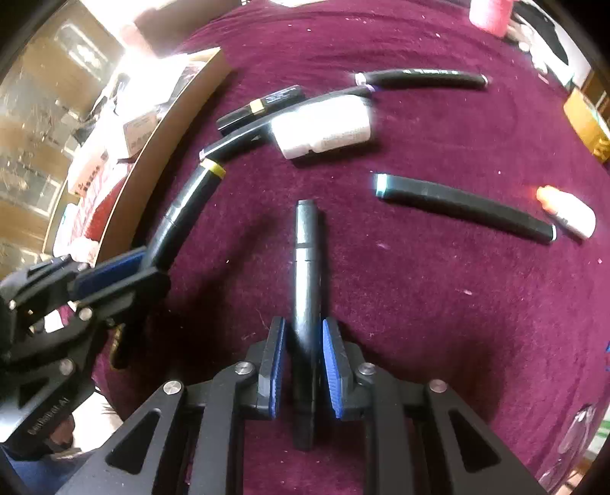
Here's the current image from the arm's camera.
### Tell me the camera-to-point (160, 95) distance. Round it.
15 centimetres

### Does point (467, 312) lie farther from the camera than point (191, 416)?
yes

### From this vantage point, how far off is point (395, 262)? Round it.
13 centimetres

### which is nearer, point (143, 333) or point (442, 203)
point (442, 203)

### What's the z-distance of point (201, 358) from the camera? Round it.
14 centimetres

